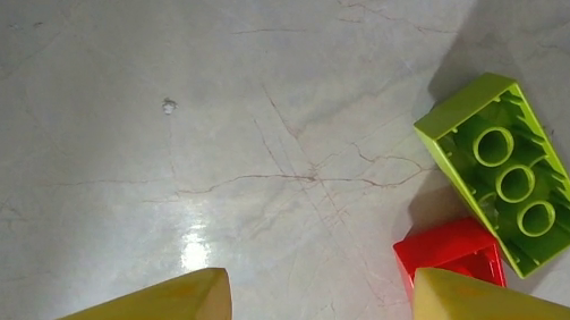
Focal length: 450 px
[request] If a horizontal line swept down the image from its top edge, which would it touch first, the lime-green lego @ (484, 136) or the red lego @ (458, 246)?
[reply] the lime-green lego
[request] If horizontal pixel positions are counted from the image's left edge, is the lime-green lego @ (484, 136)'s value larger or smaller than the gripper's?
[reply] larger
